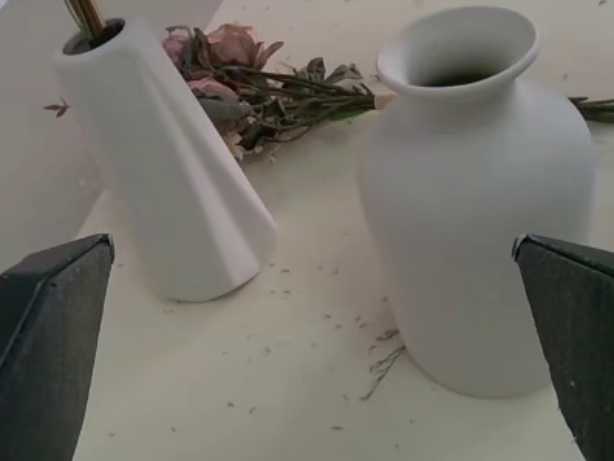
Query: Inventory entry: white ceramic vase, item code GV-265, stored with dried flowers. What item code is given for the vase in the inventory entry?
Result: GV-265
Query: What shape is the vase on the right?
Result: It is a rounded urn shape with broad shoulders, a narrower neck and a flared round rim.
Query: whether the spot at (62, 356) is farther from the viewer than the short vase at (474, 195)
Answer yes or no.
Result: no
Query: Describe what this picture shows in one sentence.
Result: Two white vases stand on a pale surface scattered with dried plant bits, with dried flowers lying behind them and dark gripper fingers at the left and right edges.
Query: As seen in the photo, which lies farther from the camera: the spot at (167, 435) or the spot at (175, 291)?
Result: spot at (175, 291)
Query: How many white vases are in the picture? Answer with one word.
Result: Two
